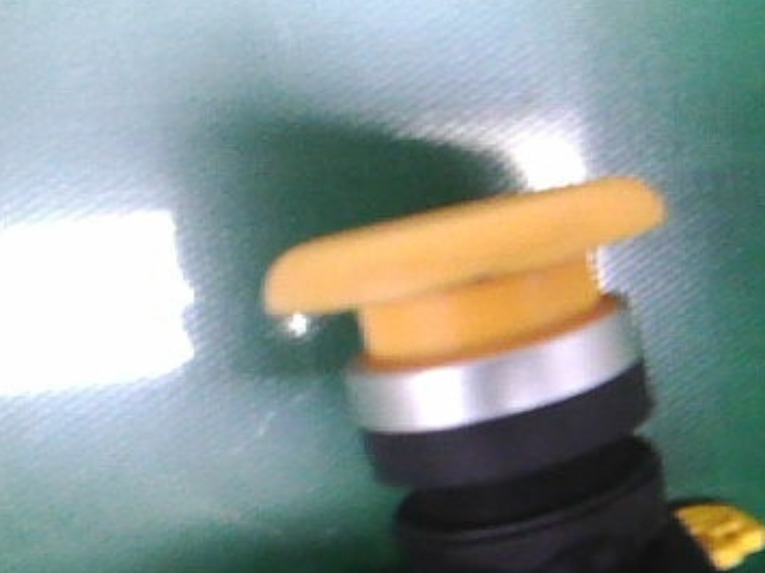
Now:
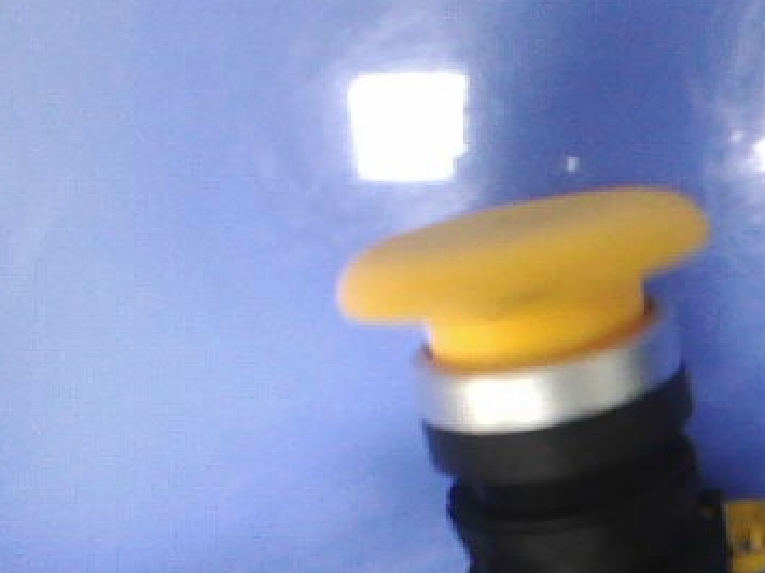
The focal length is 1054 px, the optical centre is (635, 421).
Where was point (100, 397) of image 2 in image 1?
out of view
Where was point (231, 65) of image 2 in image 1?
out of view
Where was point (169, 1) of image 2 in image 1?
out of view
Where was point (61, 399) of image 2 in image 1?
out of view
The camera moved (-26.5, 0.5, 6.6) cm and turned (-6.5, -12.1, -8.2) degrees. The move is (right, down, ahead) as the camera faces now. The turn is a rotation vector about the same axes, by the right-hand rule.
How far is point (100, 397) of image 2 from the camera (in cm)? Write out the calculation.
Match in image 1: out of view, so can't triangulate
Estimated depth ≈ 14.7 cm
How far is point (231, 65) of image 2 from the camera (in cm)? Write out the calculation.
Match in image 1: out of view, so can't triangulate
Estimated depth ≈ 13.4 cm
